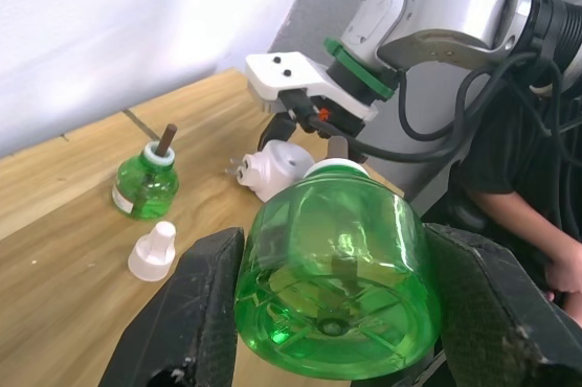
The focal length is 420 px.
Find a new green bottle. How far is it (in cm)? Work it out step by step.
Location: (146, 186)
Edges: (120, 168), (175, 193)
Size in pixels = sqrt((175 - 120)^2 + (193 - 168)^2) = 60 px
True size: about 4.5 cm
Depth = focal length * true size / size in pixels = 420 * 4.5 / 60 = 31.5 cm
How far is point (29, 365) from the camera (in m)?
0.230
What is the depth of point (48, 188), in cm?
31.1
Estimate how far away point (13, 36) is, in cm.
25.4
